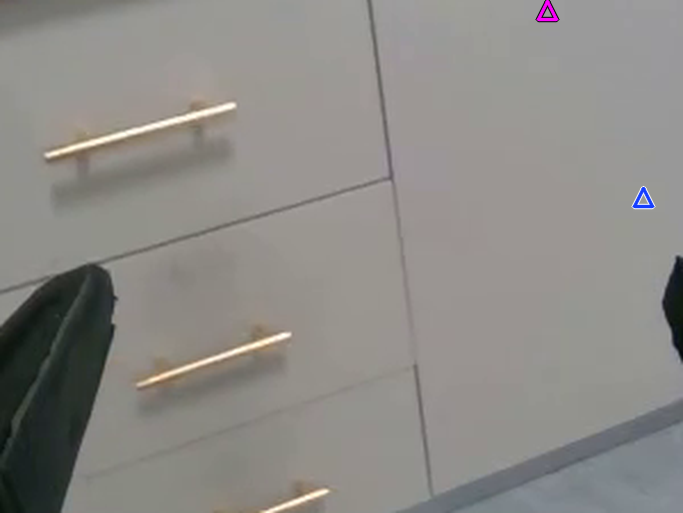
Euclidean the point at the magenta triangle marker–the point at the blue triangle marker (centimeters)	28
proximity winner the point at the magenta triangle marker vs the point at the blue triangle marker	point at the magenta triangle marker
